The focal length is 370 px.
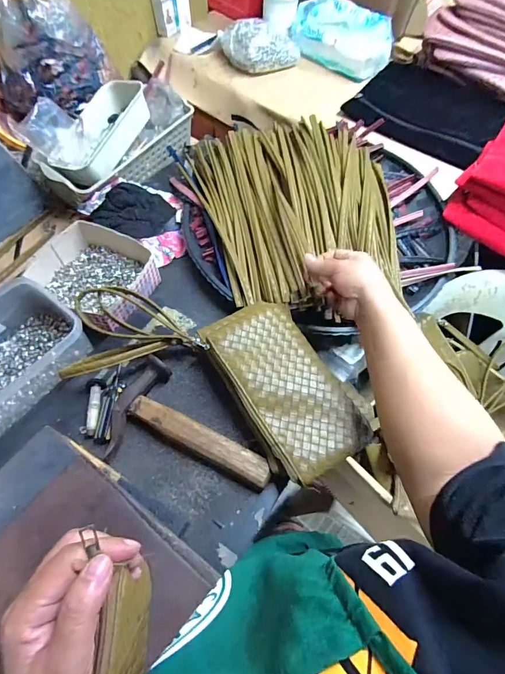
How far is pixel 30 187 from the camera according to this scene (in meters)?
0.645

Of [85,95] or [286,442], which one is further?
[85,95]

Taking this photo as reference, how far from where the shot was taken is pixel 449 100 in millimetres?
822

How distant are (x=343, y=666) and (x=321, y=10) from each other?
1.061m

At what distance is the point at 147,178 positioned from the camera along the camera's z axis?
0.699m

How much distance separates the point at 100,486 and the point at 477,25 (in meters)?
1.063

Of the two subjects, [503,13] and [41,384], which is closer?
[41,384]

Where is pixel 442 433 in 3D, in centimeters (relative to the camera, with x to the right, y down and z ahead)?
(16.1, 8.2, 31.0)

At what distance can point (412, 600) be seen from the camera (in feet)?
0.589

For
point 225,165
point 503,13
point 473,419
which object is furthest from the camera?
point 503,13

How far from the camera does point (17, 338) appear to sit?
1.664 feet

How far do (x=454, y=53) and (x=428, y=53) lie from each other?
5.2cm

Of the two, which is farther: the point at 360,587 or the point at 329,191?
the point at 329,191

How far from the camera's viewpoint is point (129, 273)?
1.833 feet

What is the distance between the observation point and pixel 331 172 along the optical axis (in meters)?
0.582

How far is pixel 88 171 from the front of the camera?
0.592m

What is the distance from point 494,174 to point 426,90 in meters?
0.372

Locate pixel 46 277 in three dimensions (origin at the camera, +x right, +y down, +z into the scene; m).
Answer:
(-0.303, -0.087, 0.540)

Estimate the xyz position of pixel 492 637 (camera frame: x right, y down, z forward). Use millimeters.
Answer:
(104, 130, 157)

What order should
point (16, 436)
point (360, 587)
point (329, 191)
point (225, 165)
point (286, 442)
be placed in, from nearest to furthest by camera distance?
1. point (360, 587)
2. point (286, 442)
3. point (16, 436)
4. point (329, 191)
5. point (225, 165)

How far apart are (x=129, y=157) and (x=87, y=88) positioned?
158 mm

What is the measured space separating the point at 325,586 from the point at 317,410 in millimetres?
212

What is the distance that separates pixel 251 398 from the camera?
1.345 feet
